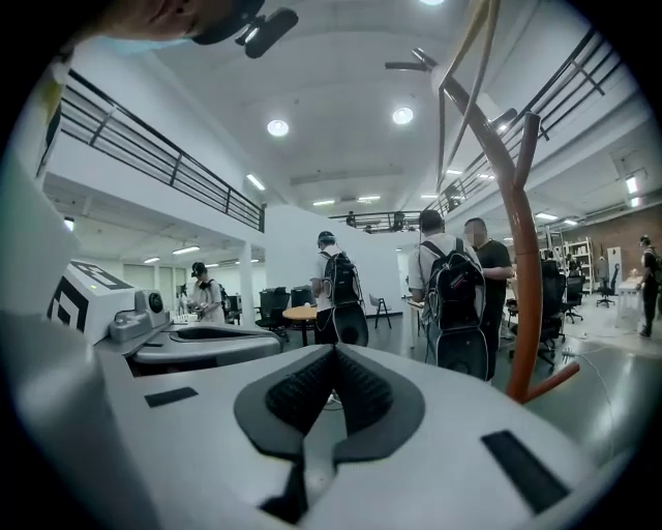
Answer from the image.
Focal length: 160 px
the spot at (x=397, y=151) camera depth	5.19 metres
the spot at (x=277, y=299) camera depth	3.84 metres
the spot at (x=313, y=143) camera depth	4.81 metres
the spot at (x=221, y=139) camera depth	3.21 metres
the spot at (x=322, y=207) camera depth	8.74 metres
